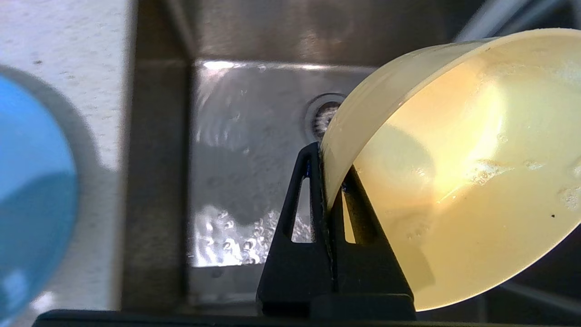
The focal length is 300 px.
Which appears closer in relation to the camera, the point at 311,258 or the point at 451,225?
the point at 311,258

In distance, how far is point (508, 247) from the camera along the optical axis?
5.37 inches

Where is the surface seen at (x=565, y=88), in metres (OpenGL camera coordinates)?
(0.109, 0.031, -0.115)

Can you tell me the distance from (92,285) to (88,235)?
0.121 feet

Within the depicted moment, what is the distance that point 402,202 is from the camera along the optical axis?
165mm

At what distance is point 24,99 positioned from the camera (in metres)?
0.20

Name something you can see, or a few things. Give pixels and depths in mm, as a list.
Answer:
- bowl [454, 158]: 158 mm
- grey-blue plate [27, 195]: 209 mm

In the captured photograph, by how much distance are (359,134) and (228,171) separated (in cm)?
36.3

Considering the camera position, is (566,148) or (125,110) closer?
(566,148)

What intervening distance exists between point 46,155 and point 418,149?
251 millimetres

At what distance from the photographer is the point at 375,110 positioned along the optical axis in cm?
9.3

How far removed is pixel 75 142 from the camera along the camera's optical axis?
22.7 centimetres

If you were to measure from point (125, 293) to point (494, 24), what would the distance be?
52.1 centimetres

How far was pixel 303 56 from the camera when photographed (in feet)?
1.50

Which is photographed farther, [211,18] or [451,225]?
[211,18]

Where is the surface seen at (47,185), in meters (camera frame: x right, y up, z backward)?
(-0.177, -0.014, -0.210)

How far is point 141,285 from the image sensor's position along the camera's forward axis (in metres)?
0.26

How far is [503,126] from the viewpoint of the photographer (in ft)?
0.47
